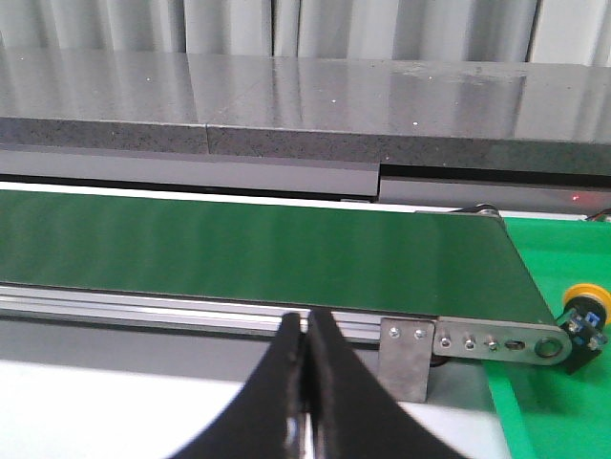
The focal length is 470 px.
Question: Camera distance of the spot at (584, 311)? Give it in cm. Number only.
Answer: 35.7

Question: Estimate depth: the spot at pixel (66, 120). Give it in cm. Number only.
Answer: 61.0

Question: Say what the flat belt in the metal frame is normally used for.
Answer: Carrying items along

Question: Give me the depth of the spot at pixel (308, 368). Give it in cm. Number only.
Answer: 9.0

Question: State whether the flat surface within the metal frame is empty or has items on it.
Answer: The flat surface within the metal frame is empty.

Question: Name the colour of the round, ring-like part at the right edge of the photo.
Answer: Yellow and black

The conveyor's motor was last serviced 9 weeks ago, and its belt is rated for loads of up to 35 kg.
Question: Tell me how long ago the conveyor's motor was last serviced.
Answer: The conveyor's motor was last serviced 9 weeks ago.

